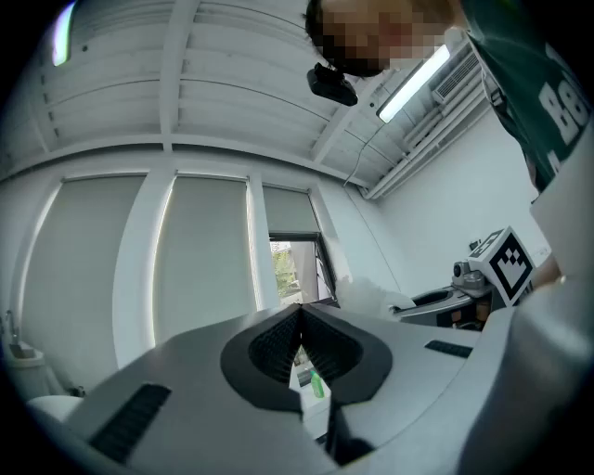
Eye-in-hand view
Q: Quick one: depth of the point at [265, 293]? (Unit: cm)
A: 83.5 centimetres or so.
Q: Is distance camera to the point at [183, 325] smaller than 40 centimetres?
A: no
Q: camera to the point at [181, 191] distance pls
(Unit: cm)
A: 104.1 centimetres from the camera.
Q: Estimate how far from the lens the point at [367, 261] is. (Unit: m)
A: It's about 1.454 metres away.
